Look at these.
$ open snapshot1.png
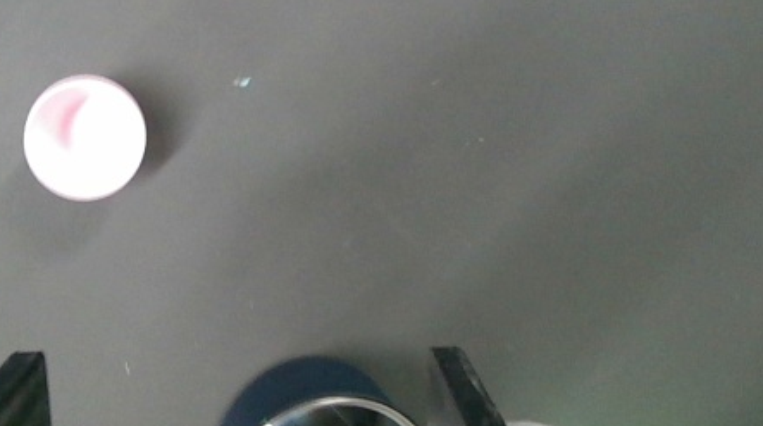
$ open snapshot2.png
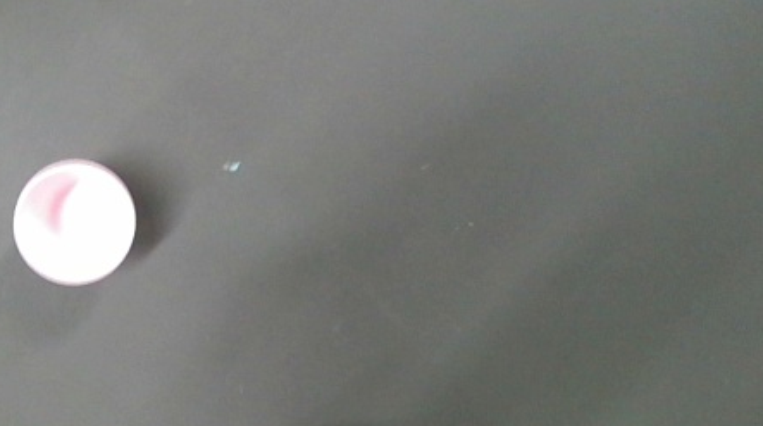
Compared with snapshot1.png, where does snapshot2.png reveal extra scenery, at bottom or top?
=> Top.
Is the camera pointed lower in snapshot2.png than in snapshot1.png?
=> No.
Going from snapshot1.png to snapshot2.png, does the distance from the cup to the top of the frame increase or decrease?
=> Increase.
